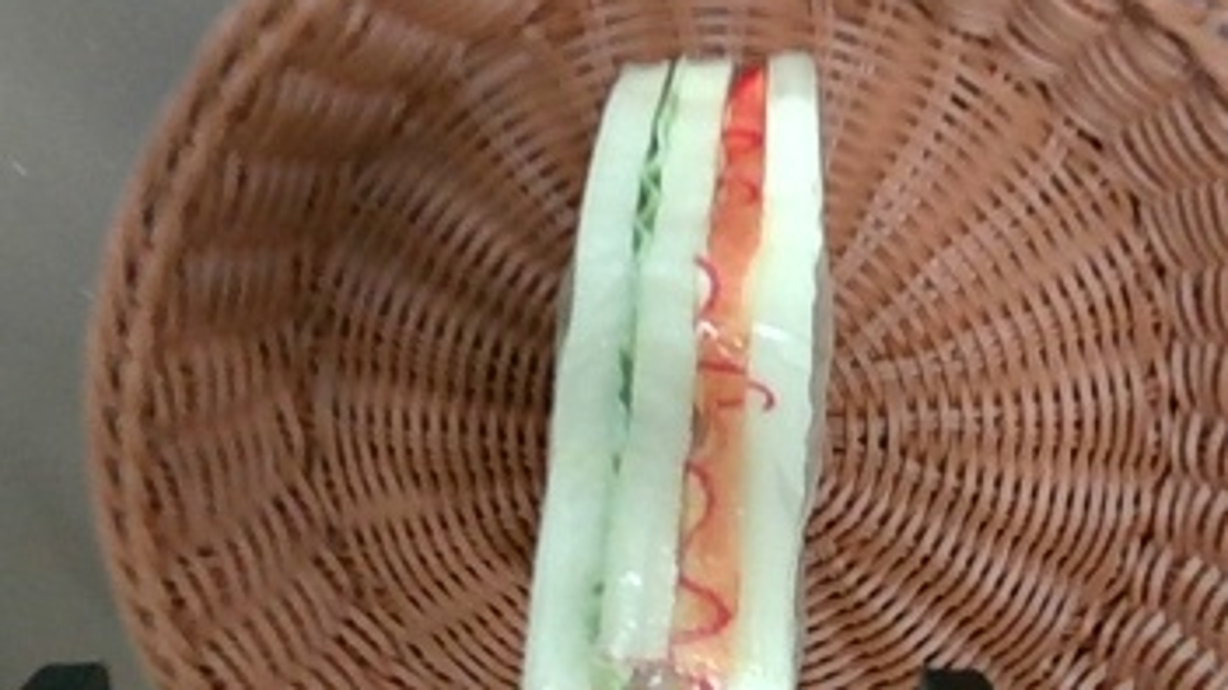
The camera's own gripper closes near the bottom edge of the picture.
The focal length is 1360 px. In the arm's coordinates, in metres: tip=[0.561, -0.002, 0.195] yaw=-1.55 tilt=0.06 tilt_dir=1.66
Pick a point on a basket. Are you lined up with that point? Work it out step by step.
Basket: pixel (337, 197)
Where the gripper would land: (585, 461)
Error right in the image ≈ -0.067 m
Error up in the image ≈ 0.036 m
Image right, in the arm's axes = (cos(yaw), sin(yaw)) = (cos(-1.55), sin(-1.55)) = (0.021, -1.000)
Image up, in the arm's axes = (-sin(yaw), cos(yaw)) = (1.000, 0.021)
Move = error right * image right + error up * image up = -0.067 * (0.021, -1.000) + 0.036 * (1.000, 0.021) = (0.035, 0.068) m
Goal = tip + move = (0.561, -0.002) + (0.035, 0.068) = (0.596, 0.066) m
Length of the move = sqrt(0.035^2 + 0.068^2) = 0.076 m
Lined up (within 0.02 m)? 0.076 >= 0.02, so no
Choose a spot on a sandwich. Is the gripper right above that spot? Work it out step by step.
Sandwich: pixel (683, 408)
Where the gripper would land: (585, 461)
Error right in the image ≈ 0.018 m
Error up in the image ≈ 0.009 m
Image right, in the arm's axes = (cos(yaw), sin(yaw)) = (cos(-1.55), sin(-1.55)) = (0.021, -1.000)
Image up, in the arm's axes = (-sin(yaw), cos(yaw)) = (1.000, 0.021)
Move = error right * image right + error up * image up = 0.018 * (0.021, -1.000) + 0.009 * (1.000, 0.021) = (0.009, -0.018) m
Goal = tip + move = (0.561, -0.002) + (0.009, -0.018) = (0.570, -0.020) m
Length of the move = sqrt(0.009^2 + (-0.018)^2) = 0.02012 m
Lined up (within 0.02 m)? 0.02012 >= 0.02, so no
